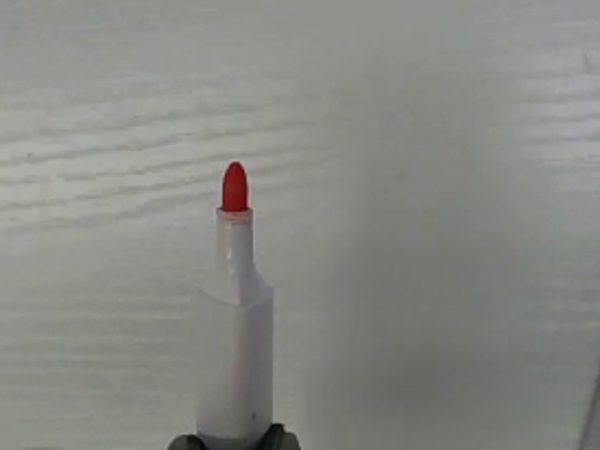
How far into the scene is point x=228, y=149, counting from the camera?
197 mm
Can you measure point x=49, y=407 to point x=450, y=186?
110 mm
What's the depth of point x=118, y=97 in this frame?
200 mm
What's the z-distance of point x=60, y=352 from the camera?
207 mm
What is the distance between the camera and point x=430, y=84?
189 mm
Estimate, in the real 3D scene, the distance from point x=94, y=27 to point x=60, y=352.
76 mm
